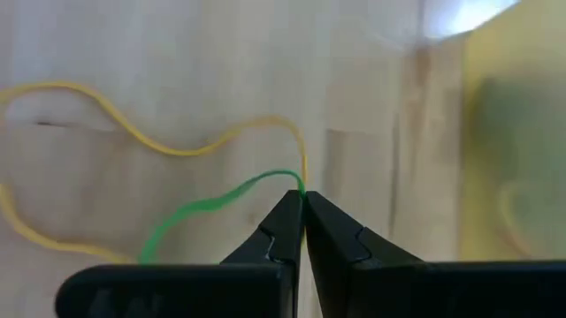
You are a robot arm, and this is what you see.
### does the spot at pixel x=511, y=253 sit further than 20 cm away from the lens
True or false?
False

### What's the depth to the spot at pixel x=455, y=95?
Depth: 17.7 cm.

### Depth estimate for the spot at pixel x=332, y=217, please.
Approximately 8.3 cm.

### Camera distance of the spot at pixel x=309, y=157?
Close to 14.3 cm.

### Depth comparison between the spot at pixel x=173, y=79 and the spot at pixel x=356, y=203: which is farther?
The more distant is the spot at pixel x=356, y=203.

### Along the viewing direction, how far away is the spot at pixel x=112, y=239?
It's about 11.4 cm away.

